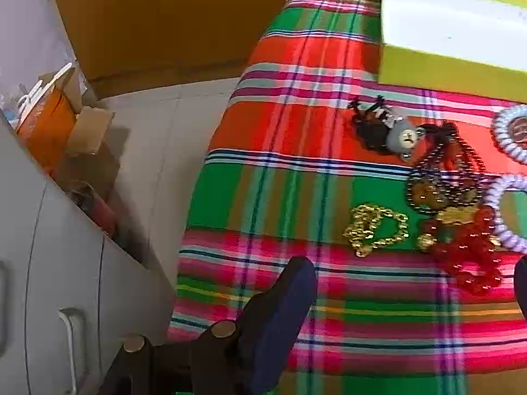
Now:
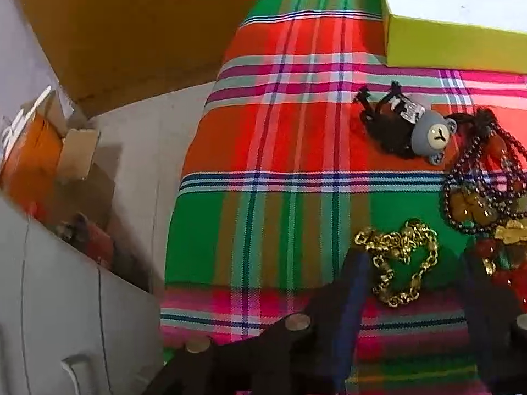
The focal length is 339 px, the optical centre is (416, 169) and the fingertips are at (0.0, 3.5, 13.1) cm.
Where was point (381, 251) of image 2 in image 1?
[358, 219]
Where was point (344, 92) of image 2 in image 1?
[342, 100]
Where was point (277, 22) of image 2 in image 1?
[294, 37]
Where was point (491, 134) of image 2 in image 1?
[450, 142]
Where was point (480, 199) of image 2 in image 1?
[435, 189]
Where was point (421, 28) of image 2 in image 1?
[407, 55]
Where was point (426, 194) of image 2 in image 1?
[395, 182]
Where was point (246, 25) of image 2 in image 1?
[268, 36]
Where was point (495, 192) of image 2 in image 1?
[449, 185]
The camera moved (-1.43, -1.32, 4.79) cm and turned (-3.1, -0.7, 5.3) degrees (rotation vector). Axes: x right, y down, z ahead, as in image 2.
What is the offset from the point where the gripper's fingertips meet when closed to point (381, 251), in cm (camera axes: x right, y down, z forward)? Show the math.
Match in image 1: (358, 219)
Lens distortion: small
Without the rotation = (358, 219) rotated by (3.1, 0.7, -5.3) degrees = (367, 205)
Parallax in y = 205 - 251 = -46 px
Pixels from centre = 205 - 169 = 36 px
Depth = (focal length * move down - pixels from centre * move ahead) / parallax = (339 * (-1.32) - 36 * 4.79) / (-46) = (-447.48 - 172.44) / (-46) = -619.92 / (-46) = 13.5 cm
Right of the camera = (x - centre x) * depth / focal length = (381 - 416) * 13.5 / 339 = -1.4 cm
Down from the camera = (y - centre y) * depth / focal length = (251 - 169) * 13.5 / 339 = 3.3 cm
Offset = (right, down, depth) - fingertips = (-1.4, 3.3, 13.5) - (0.0, 3.5, 13.1) = (-1.4, -0.2, 0.4) cm
If I closed now, would that point be between the fingertips? yes
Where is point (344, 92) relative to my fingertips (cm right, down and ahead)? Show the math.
Match in image 1: (342, 100)
Lens distortion: small
Without the rotation = (342, 100) rotated by (3.1, 0.7, -5.3) degrees = (339, 88)
Parallax in x = 339 - 344 = -5 px, too small to triangulate
Depth ≈ 17.6 cm
Right of the camera ≈ -3.9 cm
Down from the camera ≈ -4.2 cm
Offset = (right, down, depth) - fingertips = (-3.9, -4.2, 17.6) - (0.0, 3.5, 13.1) = (-3.9, -7.7, 4.5) cm
If I closed now, would that point be between the fingertips? no
